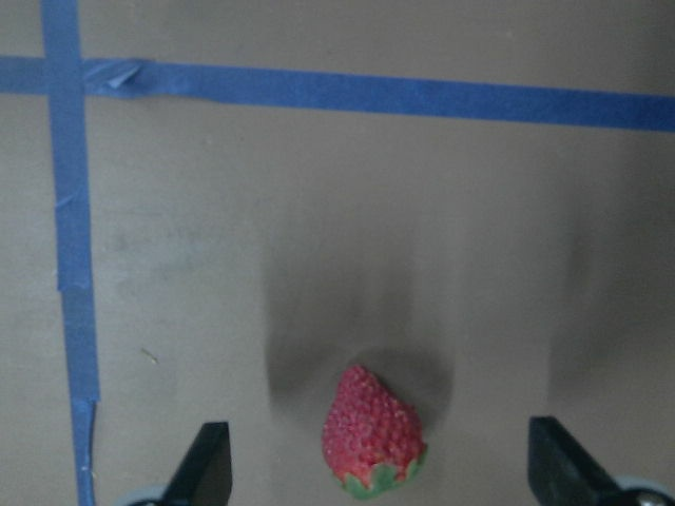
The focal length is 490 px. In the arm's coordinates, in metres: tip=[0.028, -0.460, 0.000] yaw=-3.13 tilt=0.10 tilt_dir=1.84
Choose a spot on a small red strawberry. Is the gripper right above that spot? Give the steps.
Small red strawberry: pixel (373, 445)
Where the gripper would land: (376, 430)
Gap right in the picture ~ -0.003 m
Gap up in the picture ~ 0.008 m (measured in the arm's xy plane; from this camera angle, the point appears below the landing spot)
Picture right, in the arm's axes = (cos(yaw), sin(yaw)) = (cos(-3.13), sin(-3.13)) = (-1.000, -0.012)
Picture up, in the arm's axes = (-sin(yaw), cos(yaw)) = (0.012, -1.000)
Move = gap right * picture right + gap up * picture up = -0.003 * (-1.000, -0.012) + 0.008 * (0.012, -1.000) = (0.003, -0.008) m
Goal = tip + move = (0.028, -0.460) + (0.003, -0.008) = (0.031, -0.468) m
Distance to move = sqrt(0.003**2 + (-0.008)**2) = 0.009 m
Lined up (within 0.02 m)? 0.009 < 0.02, so yes
